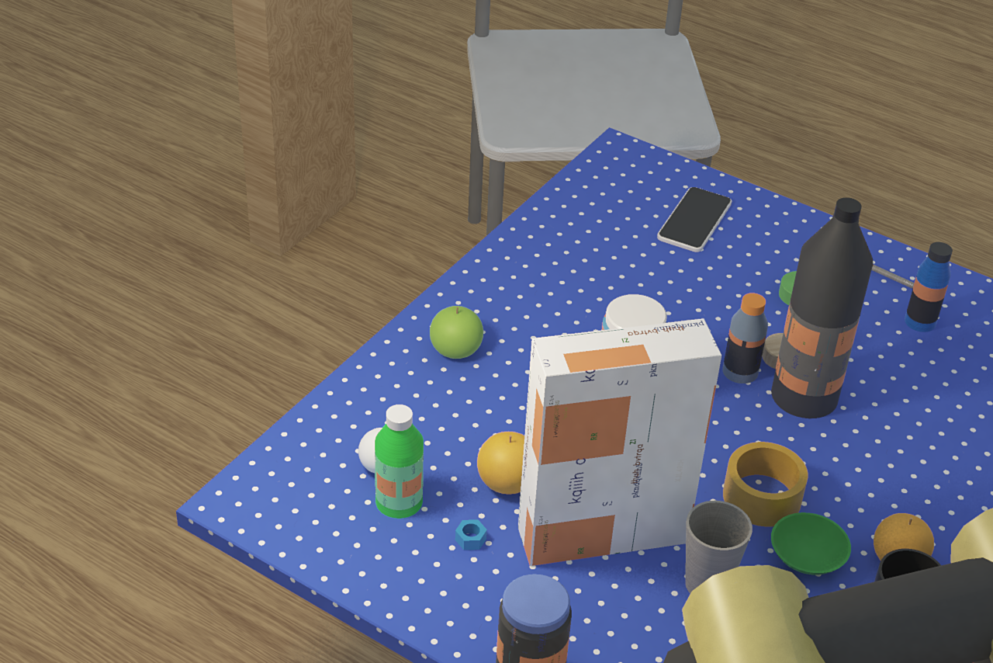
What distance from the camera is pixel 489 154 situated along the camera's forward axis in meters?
2.849

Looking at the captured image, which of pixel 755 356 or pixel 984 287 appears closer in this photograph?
pixel 755 356

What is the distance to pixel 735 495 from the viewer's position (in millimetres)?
1907

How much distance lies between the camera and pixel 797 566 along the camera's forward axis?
1.860 meters

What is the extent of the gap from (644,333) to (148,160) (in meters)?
2.102

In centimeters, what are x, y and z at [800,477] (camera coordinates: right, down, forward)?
(36.6, 17.6, 190.8)

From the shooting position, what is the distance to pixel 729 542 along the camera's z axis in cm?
182.0

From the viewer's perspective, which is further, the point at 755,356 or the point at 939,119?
the point at 939,119

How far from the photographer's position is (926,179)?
361.7cm

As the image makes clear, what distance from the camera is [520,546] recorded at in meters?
1.871

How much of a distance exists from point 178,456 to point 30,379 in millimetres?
361

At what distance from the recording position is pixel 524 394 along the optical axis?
206.7 cm

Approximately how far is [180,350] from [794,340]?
57.87 inches

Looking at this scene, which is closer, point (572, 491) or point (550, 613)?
point (550, 613)

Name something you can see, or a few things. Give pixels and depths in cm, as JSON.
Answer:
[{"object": "phone", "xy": [694, 219], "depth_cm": 235.5}]

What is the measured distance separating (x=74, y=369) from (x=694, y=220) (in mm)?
1311

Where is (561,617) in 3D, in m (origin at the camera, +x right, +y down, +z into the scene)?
(0.066, 0.292, 1.623)

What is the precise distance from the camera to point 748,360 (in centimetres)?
207.3
